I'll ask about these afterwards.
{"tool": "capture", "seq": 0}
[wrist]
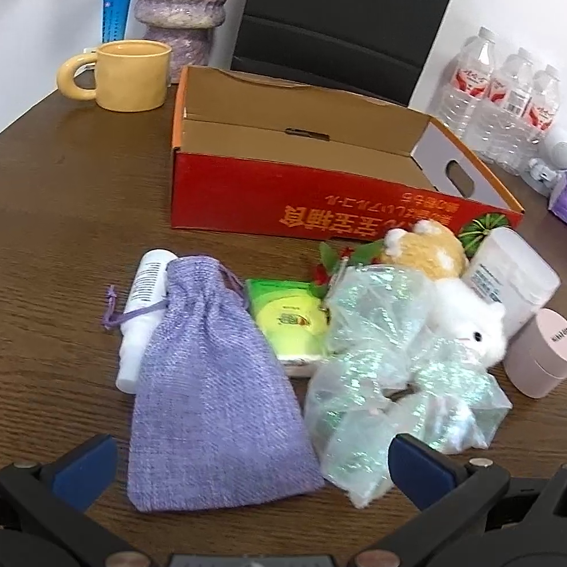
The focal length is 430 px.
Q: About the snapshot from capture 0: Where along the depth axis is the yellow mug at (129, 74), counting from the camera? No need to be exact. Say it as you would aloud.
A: Four hundred twenty millimetres.
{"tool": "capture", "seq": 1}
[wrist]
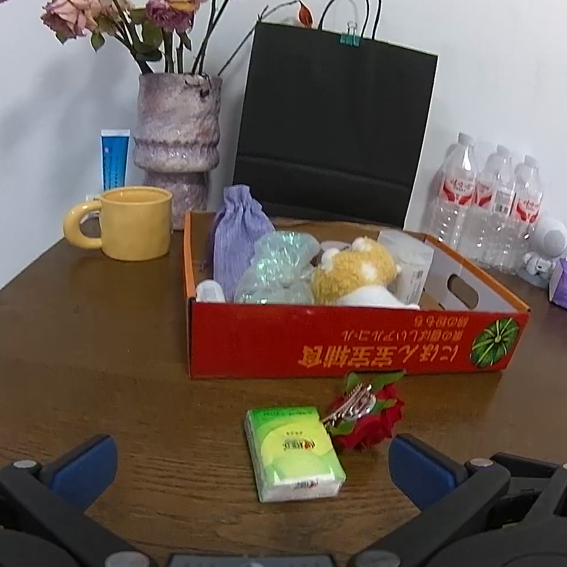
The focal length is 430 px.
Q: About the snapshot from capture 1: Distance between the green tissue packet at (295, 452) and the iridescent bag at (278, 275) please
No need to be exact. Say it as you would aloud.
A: One hundred ninety-nine millimetres.
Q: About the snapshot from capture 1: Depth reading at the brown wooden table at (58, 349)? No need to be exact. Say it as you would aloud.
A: Three hundred forty-seven millimetres.
